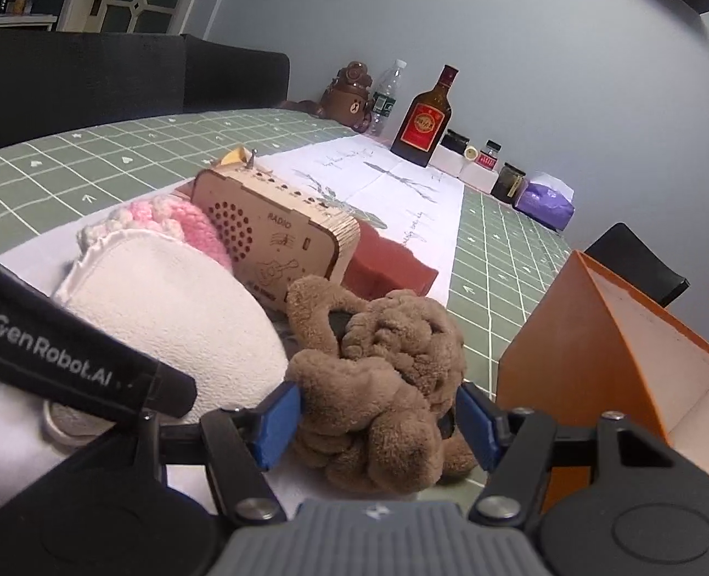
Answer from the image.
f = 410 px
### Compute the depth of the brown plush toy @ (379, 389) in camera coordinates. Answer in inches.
About 6.5in.

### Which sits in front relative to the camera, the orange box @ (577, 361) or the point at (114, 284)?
I'd say the point at (114, 284).

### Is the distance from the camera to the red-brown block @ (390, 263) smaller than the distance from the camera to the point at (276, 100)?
yes

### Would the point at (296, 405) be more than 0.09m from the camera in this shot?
yes

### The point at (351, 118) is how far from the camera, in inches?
Somewhere near 39.6in.

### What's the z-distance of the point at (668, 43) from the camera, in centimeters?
73.8cm.

